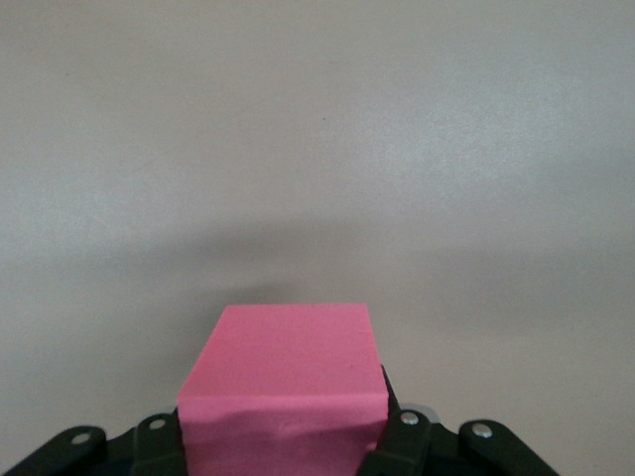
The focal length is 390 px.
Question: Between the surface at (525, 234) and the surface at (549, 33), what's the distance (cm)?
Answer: Around 15.0 cm.

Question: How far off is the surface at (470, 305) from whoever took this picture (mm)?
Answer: Around 310 mm.

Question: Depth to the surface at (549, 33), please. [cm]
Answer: Around 28.0 cm.

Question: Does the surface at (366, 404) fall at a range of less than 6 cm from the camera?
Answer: No.

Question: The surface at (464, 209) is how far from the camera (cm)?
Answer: Around 30.1 cm.

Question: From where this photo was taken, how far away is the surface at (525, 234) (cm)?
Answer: Around 30.0 cm.

